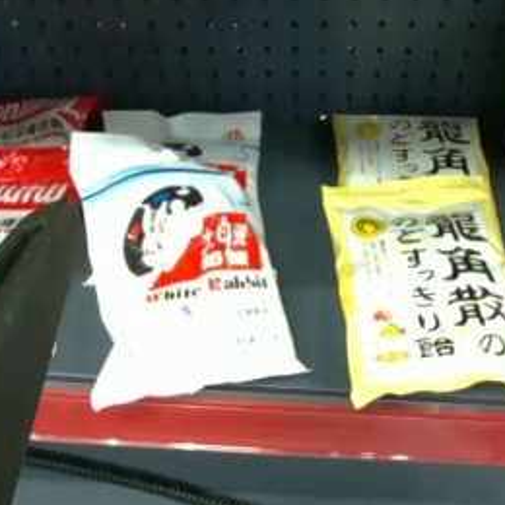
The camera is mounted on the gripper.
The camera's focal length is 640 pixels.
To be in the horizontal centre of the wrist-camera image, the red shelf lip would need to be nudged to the left.
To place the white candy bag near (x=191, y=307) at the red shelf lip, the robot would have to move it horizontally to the right in the image.
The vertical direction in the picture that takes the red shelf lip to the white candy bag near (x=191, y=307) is up.
